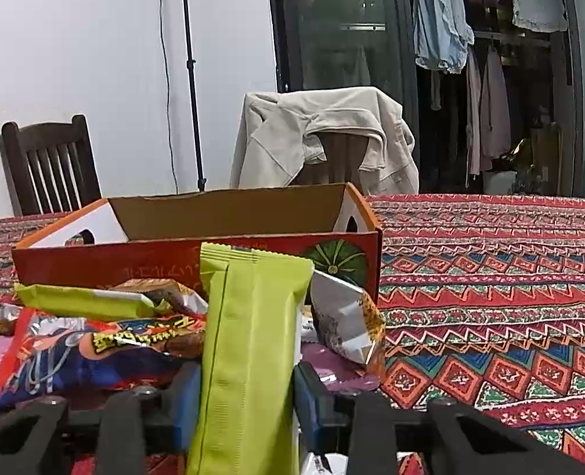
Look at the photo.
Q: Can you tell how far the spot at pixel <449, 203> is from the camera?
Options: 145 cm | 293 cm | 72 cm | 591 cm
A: 72 cm
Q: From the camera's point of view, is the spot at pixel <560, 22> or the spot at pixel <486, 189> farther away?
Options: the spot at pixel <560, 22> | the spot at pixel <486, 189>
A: the spot at pixel <486, 189>
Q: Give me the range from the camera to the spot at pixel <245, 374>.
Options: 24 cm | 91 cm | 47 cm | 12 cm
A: 12 cm
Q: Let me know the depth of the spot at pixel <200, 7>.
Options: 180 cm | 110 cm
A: 180 cm
